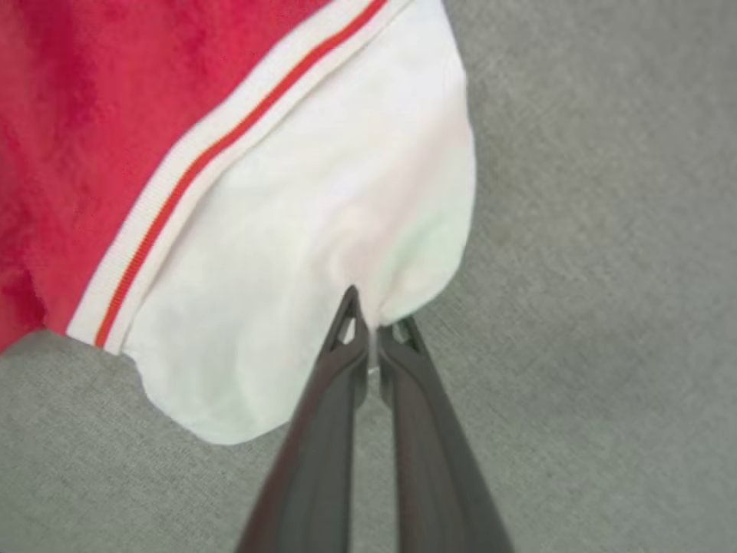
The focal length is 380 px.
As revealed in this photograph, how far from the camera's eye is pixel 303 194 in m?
0.124

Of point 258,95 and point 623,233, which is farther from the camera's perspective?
point 623,233

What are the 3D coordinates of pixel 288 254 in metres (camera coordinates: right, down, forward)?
(-0.027, -0.007, 0.125)

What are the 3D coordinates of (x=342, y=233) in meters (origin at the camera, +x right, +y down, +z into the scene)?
(-0.008, -0.014, 0.121)

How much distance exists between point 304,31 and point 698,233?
0.167 meters

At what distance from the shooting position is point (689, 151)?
14.3cm

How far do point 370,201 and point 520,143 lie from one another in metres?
0.059

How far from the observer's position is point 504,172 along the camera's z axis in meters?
0.133

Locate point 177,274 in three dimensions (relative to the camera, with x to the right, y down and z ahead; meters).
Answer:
(-0.061, -0.001, 0.118)

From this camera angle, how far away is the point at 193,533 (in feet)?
0.502

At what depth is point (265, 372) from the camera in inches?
4.98

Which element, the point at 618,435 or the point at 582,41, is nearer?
the point at 582,41

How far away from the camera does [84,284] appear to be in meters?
0.117

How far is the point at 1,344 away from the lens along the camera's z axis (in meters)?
0.112

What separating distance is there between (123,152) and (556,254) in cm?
15.3

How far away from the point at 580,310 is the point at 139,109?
0.171m

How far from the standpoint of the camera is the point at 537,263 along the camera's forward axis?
140 mm

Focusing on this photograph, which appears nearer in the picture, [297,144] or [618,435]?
[297,144]

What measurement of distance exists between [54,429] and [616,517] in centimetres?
24.2

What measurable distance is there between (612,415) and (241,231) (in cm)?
16.5

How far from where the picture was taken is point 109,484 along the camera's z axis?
0.147 metres
